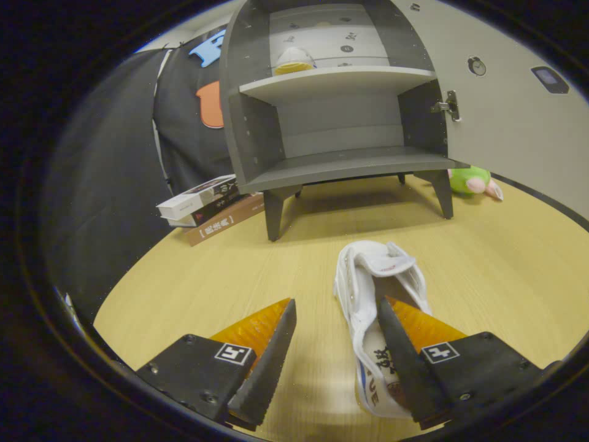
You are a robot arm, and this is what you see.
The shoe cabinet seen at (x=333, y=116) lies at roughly 0.454 m from the camera.
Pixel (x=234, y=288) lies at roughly 0.273 m from the camera.
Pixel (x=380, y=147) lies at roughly 0.467 m from the camera.
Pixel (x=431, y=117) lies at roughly 0.266 m from the camera.
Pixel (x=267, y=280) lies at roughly 0.276 m from the camera.
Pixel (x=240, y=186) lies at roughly 0.301 m from the camera.
